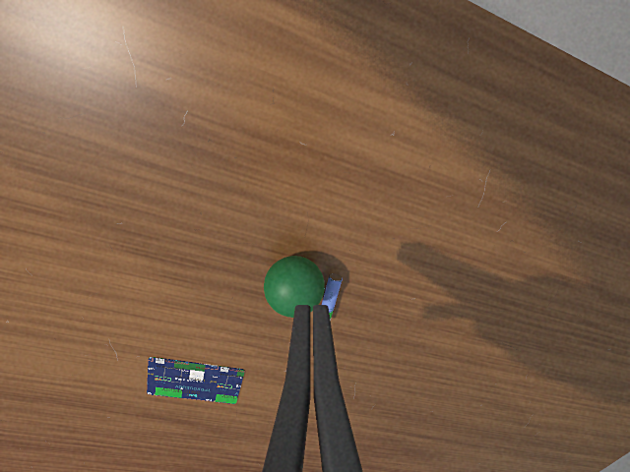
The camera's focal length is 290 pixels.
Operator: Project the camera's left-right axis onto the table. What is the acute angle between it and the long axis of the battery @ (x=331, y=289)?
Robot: 79 deg
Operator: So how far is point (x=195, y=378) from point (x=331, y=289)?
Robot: 16 cm
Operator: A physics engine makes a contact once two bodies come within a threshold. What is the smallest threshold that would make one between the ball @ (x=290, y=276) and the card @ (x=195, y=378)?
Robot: 10 cm
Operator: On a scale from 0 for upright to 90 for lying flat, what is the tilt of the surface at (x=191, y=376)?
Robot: 90 deg
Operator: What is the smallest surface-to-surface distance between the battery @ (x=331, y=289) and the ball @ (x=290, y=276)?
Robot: 1 cm
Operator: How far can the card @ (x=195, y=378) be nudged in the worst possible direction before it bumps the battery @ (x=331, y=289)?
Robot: 10 cm
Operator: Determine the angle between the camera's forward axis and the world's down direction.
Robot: 28 deg
